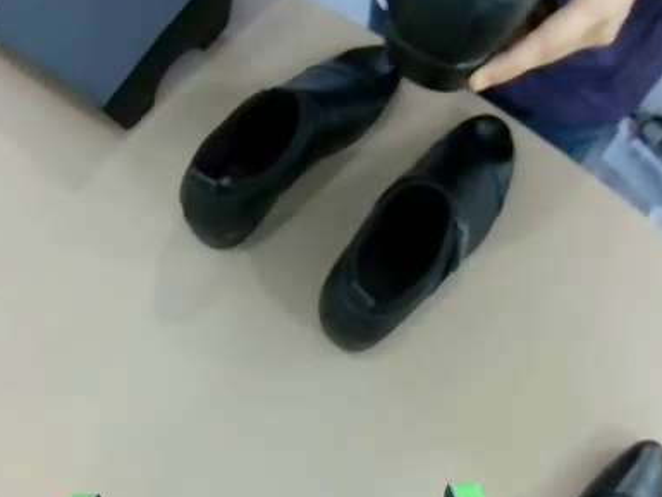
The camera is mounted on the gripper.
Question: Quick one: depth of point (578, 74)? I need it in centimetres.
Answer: 62 centimetres

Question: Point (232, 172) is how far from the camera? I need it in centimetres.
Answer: 50 centimetres

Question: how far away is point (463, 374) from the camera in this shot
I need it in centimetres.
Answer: 52 centimetres

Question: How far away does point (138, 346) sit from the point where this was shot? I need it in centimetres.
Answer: 51 centimetres

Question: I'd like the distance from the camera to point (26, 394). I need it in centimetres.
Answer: 48 centimetres

